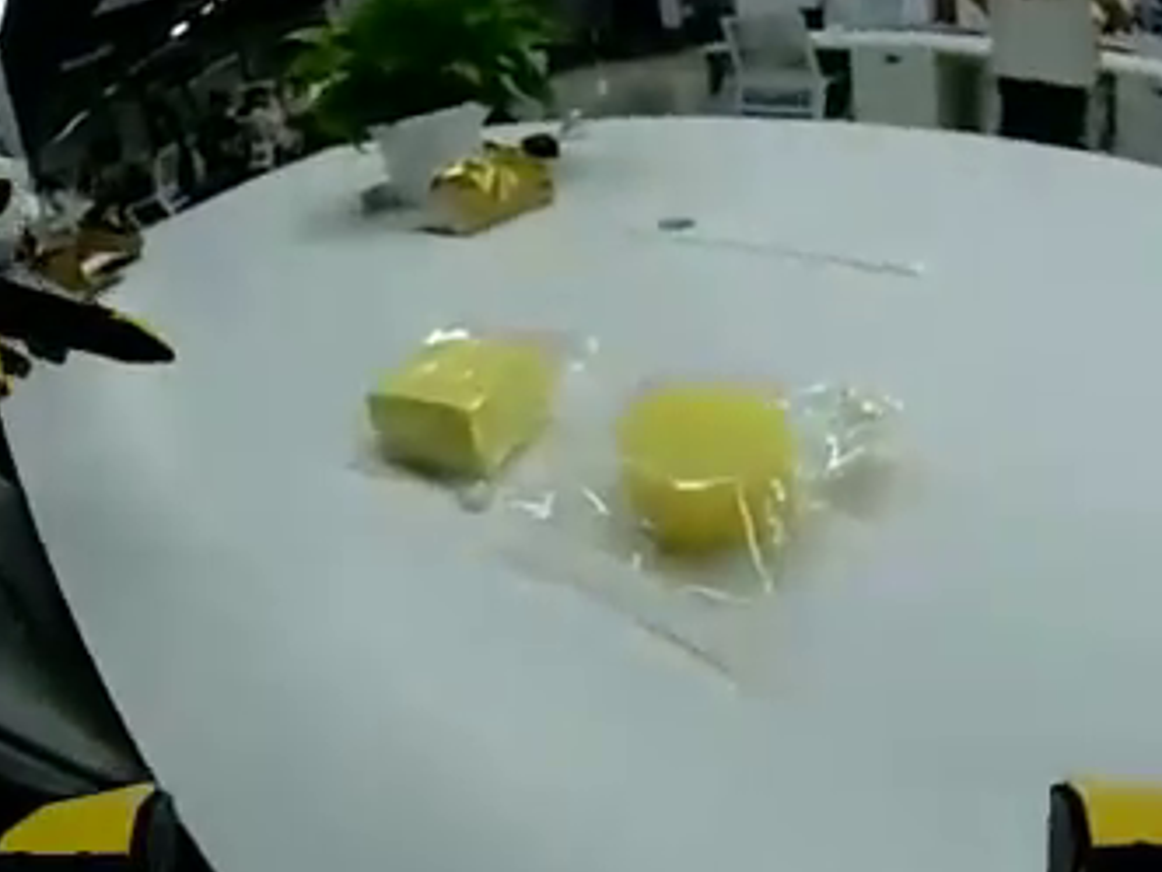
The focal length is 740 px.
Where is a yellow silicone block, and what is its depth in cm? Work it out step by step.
Position in the image: (708, 453)
Edges: (621, 469), (792, 469)
Apparent span = 792 − 621 = 171 px
Actual span ≈ 7.1 cm
Distance from the camera = focal length × actual span / apparent span = 740 × 7.1 / 171 = 30.7 cm
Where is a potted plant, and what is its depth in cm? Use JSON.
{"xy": [428, 50], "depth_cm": 80.7}
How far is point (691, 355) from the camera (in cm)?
46.2
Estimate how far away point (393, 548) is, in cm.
35.1
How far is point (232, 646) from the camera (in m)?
0.308
